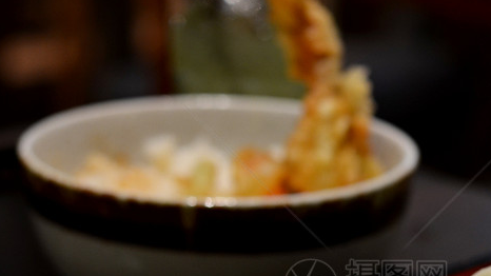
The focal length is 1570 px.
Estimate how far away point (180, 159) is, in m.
0.725
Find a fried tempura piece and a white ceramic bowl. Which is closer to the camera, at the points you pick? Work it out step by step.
Fried tempura piece: pixel (332, 136), depth: about 68.7 cm
White ceramic bowl: pixel (201, 231), depth: about 61.6 cm
Compare the depths: 61.6 < 68.7
Closer to the camera: white ceramic bowl
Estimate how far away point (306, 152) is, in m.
0.684
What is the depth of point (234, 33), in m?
0.845
